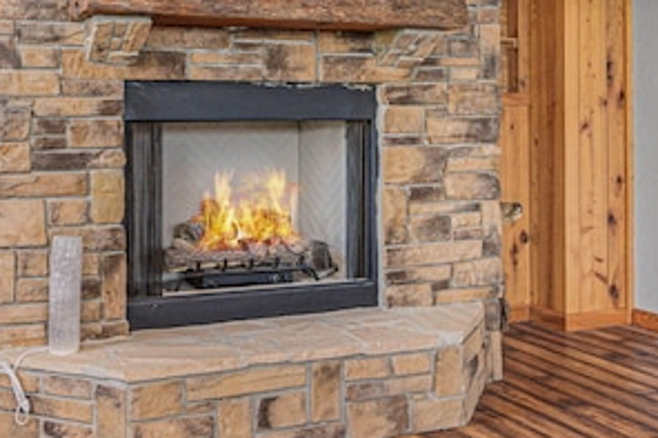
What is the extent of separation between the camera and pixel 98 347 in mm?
3016

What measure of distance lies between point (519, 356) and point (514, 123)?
135cm

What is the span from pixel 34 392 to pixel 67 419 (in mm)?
138

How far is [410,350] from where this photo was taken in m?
3.23

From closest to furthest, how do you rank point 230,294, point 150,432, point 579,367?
point 150,432
point 230,294
point 579,367

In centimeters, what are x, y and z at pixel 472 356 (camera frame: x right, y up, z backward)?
(52, -50, -345)

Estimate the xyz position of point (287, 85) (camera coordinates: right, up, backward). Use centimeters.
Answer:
(-16, 51, -340)

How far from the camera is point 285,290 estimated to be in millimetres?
3507

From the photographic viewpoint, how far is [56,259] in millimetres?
2900

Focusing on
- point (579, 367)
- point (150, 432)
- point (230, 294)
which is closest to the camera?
point (150, 432)

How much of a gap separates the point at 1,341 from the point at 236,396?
799 mm

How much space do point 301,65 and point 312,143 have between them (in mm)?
475

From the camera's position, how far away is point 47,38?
2.95 meters

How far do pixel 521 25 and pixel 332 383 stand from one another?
2.65m

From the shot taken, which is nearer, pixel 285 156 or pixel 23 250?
pixel 23 250

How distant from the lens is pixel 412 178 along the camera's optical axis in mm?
3676

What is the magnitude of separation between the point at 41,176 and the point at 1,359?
0.60 meters

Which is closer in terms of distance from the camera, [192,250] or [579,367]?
[192,250]

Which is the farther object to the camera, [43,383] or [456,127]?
[456,127]

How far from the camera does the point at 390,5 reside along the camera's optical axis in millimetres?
3204

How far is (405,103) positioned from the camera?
363cm

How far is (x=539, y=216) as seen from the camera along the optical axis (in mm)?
4982

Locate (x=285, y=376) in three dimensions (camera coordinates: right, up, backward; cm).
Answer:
(-15, -51, -302)
